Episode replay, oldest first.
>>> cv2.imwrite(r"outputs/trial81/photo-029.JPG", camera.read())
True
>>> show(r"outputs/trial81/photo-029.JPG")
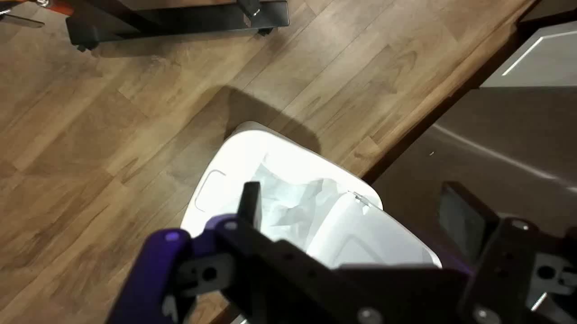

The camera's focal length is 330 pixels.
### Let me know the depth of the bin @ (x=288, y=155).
The bin @ (x=288, y=155) sits about 0.639 meters away.

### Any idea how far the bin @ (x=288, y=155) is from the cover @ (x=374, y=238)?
Around 0.230 meters.

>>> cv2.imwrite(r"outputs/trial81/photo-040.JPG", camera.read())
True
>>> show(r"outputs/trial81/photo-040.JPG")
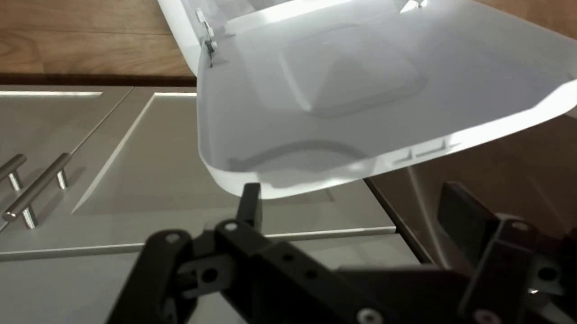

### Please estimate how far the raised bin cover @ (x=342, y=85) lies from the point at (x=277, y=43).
They're about 0.135 meters apart.

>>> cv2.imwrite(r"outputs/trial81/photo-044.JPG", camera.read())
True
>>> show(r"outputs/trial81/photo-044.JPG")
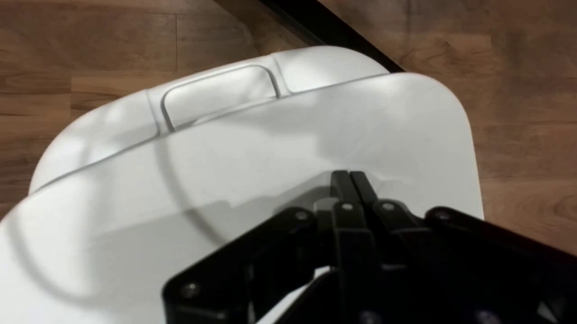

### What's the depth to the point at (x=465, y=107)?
0.952 meters or so.

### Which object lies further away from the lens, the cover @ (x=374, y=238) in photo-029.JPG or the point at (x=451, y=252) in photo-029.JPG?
Looks like the point at (x=451, y=252) in photo-029.JPG.

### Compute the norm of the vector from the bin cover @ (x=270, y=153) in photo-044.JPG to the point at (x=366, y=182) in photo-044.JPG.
I get 0.049 meters.

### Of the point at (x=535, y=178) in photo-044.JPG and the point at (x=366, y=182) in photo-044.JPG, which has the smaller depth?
Going with the point at (x=366, y=182) in photo-044.JPG.

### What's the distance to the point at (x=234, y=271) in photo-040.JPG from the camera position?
The depth is 0.116 meters.

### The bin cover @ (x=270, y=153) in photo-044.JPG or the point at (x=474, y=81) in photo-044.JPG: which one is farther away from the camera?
The more distant is the point at (x=474, y=81) in photo-044.JPG.

